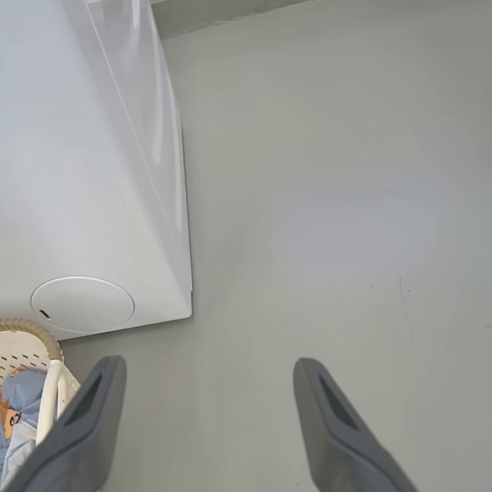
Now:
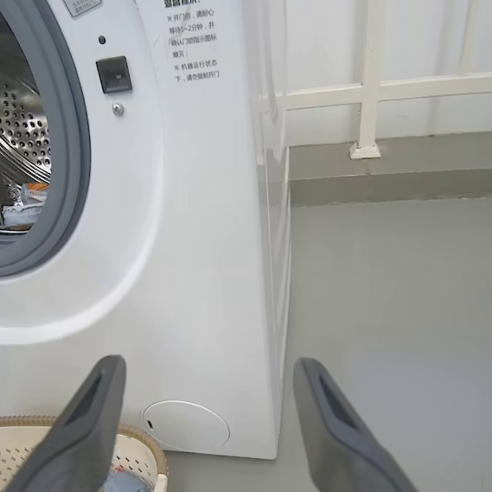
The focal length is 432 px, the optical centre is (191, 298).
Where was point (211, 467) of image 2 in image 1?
[128, 340]
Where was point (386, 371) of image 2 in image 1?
[294, 197]
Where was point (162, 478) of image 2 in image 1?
[55, 363]
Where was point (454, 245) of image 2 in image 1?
[351, 45]
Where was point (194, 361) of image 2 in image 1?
[58, 228]
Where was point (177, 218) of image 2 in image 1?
out of view
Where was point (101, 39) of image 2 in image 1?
out of view
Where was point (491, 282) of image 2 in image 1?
[392, 78]
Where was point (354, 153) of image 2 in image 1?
out of view
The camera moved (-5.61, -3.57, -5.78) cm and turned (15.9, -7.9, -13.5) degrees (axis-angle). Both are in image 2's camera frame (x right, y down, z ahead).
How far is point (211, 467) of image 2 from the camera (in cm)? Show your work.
In image 1: (128, 340)
Lens distortion: small
With the camera's turn undone = (128, 340) rotated by (-15.9, 7.9, 13.5) degrees = (163, 455)
Parallax in x = 163 - 211 = -48 px
Pixels from centre = 163 - 191 = -28 px
Depth = (focal length * move right - pixels from centre * move ahead) / parallax = (432 * (-5.61) - (-28) * (-5.78)) / (-48) = (-2423.52 - 161.84) / (-48) = -2585.36 / (-48) = 53.9 cm
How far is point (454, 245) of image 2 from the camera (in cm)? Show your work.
In image 1: (351, 45)
Lens distortion: too large to triangulate
Depth by eye ≈ 80.4 cm
